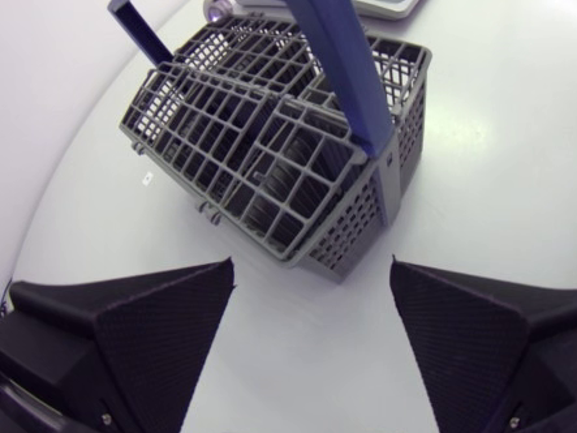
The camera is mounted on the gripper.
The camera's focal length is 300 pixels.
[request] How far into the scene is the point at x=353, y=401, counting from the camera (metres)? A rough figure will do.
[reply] The point at x=353, y=401 sits about 0.20 m away.
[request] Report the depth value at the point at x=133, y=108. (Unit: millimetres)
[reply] Roughly 219 mm from the viewpoint.
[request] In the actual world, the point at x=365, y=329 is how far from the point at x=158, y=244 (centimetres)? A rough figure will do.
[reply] It comes to 24 cm.
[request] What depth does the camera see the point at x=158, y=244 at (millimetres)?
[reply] I'd estimate 322 mm.
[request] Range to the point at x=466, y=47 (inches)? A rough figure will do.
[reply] Close to 10 in.
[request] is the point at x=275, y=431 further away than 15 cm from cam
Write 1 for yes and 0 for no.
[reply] 1
